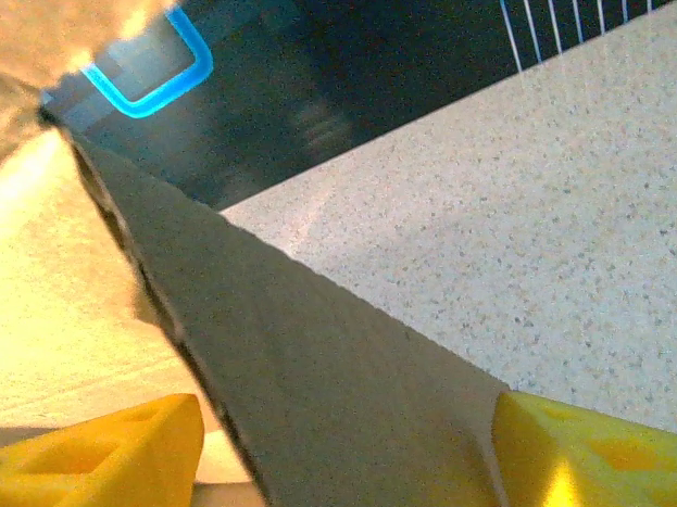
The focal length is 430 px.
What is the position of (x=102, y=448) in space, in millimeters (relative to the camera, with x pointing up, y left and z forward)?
(-33, 40, 71)

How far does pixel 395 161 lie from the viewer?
0.421m

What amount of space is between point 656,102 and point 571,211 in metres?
0.112

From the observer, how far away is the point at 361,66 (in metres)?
0.419

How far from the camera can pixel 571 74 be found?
370 millimetres

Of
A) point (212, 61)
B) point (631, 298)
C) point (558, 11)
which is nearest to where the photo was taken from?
point (631, 298)

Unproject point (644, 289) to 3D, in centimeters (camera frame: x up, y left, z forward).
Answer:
(-1.9, -16.1, 22.0)

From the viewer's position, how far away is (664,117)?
288mm

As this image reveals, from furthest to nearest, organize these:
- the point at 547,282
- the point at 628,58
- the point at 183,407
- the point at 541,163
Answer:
the point at 628,58, the point at 541,163, the point at 547,282, the point at 183,407

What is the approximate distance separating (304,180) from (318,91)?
100 mm

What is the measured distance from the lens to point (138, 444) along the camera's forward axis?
0.068m

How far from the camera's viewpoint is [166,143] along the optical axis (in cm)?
49.0

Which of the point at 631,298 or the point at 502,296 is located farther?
the point at 502,296

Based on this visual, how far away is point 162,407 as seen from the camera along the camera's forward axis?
8.2 centimetres

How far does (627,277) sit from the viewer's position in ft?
0.749

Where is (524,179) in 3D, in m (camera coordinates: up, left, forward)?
(0.055, -0.138, 0.315)

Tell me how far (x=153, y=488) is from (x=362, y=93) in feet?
1.383

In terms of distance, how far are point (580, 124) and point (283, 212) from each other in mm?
290

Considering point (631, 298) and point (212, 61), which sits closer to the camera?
point (631, 298)

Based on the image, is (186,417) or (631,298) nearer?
(186,417)

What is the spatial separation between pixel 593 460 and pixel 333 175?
42.2cm

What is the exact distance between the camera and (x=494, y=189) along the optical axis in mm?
324

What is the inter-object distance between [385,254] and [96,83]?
0.359 metres
